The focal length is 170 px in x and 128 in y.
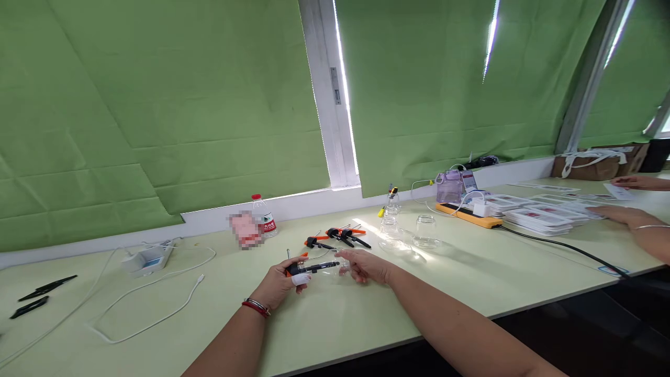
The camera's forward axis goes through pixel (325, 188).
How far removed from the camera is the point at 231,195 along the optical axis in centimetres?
72.6

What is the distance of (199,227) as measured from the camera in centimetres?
69.4

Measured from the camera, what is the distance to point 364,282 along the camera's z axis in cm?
36.4

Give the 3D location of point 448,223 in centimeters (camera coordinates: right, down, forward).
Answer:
(41.6, 15.9, 56.7)

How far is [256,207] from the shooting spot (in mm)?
626

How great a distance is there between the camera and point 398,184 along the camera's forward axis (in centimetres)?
84.8

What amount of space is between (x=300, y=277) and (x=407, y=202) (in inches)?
29.28

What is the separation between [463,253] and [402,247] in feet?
0.484

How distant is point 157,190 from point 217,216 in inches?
11.49

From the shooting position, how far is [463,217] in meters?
0.599

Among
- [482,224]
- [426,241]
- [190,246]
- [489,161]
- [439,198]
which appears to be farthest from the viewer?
[489,161]

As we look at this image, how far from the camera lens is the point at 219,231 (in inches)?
24.91

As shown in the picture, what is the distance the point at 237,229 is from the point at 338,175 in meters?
0.546

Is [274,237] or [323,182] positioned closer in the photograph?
[274,237]

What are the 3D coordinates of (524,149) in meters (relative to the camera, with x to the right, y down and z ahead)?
(1.247, -0.326, 1.045)

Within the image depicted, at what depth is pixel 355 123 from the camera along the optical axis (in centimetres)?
72.0

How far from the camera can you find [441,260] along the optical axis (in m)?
0.422

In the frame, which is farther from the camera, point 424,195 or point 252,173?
point 424,195

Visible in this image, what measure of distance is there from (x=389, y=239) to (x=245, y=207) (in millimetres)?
526

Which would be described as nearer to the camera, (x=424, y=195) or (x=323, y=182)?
(x=323, y=182)

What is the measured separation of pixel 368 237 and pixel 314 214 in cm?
34.3

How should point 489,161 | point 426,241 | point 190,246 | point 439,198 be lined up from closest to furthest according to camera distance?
point 426,241, point 190,246, point 439,198, point 489,161

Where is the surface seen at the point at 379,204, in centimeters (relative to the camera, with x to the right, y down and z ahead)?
(28.1, 11.3, 87.0)
